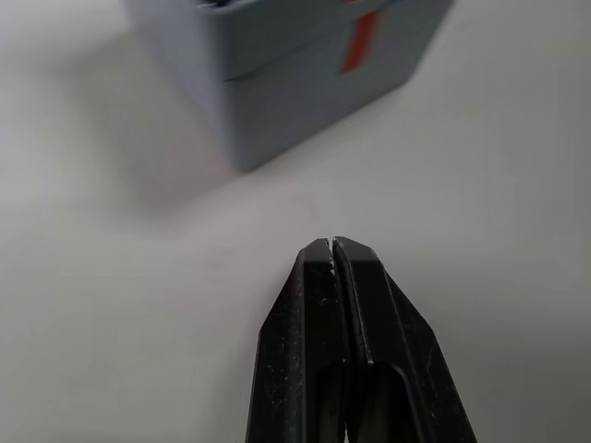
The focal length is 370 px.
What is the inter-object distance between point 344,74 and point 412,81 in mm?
39

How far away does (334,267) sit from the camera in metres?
0.075

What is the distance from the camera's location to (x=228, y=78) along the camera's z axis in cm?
8.2

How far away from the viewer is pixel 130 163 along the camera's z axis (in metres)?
0.115

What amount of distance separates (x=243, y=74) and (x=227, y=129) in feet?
0.060

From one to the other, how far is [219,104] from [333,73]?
0.033m

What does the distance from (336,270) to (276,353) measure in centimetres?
2.2

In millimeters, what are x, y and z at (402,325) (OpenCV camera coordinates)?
(19, 19, 64)

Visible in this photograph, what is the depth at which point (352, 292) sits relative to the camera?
0.069m

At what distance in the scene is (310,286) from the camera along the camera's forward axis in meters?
0.069

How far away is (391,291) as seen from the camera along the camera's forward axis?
70mm

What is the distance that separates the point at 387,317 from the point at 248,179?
0.219 feet

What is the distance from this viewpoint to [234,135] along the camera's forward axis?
0.098 meters

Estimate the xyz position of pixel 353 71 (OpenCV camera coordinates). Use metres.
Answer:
(0.016, -0.043, 0.105)

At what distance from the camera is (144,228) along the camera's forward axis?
0.106 metres

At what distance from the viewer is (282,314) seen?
6.6 centimetres

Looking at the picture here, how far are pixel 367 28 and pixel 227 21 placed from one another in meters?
0.042

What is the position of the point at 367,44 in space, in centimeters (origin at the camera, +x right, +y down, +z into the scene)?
(1.9, -4.8, 10.0)
